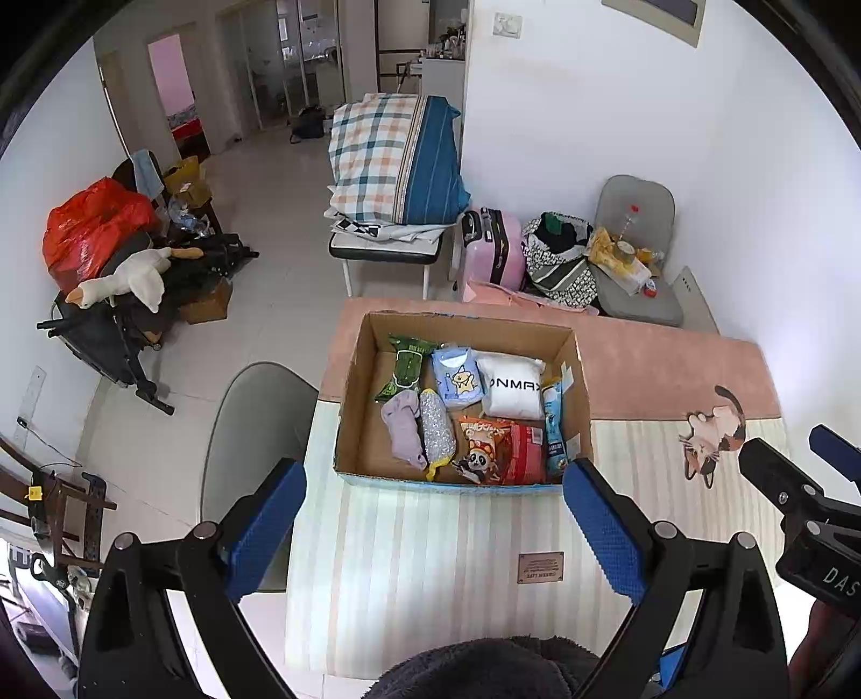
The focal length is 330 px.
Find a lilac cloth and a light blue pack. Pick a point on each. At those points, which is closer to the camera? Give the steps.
Lilac cloth: pixel (402, 429), depth: about 46.8 cm
Light blue pack: pixel (456, 378), depth: about 53.5 cm
Depths: 46.8 < 53.5
Answer: lilac cloth
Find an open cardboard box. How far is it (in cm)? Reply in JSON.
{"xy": [349, 376], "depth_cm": 44.2}
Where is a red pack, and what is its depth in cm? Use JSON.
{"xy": [527, 453], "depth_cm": 45.7}
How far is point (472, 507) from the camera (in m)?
0.460
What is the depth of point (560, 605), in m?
0.376
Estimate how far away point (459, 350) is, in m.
0.548
